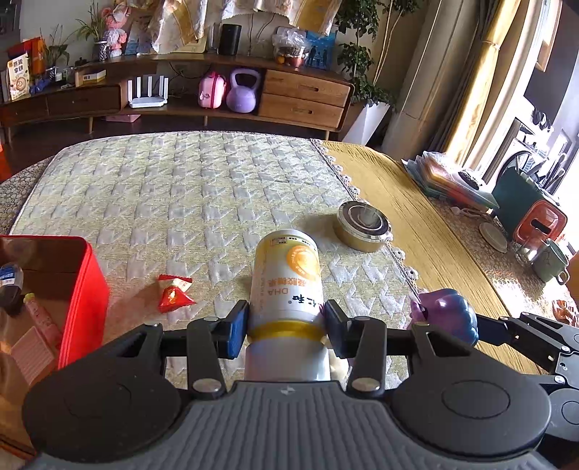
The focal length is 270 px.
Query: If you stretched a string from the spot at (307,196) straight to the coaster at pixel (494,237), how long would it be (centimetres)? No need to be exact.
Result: The distance is about 41 centimetres.
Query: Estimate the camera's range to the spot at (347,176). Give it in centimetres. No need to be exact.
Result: 46 centimetres, roughly.
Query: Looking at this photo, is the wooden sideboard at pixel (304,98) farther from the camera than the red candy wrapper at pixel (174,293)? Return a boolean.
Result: true
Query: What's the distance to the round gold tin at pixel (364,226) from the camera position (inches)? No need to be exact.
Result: About 13 inches from the camera.
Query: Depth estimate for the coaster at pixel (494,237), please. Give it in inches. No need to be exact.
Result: Estimated at 18 inches.
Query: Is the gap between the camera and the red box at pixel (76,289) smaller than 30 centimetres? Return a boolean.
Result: true
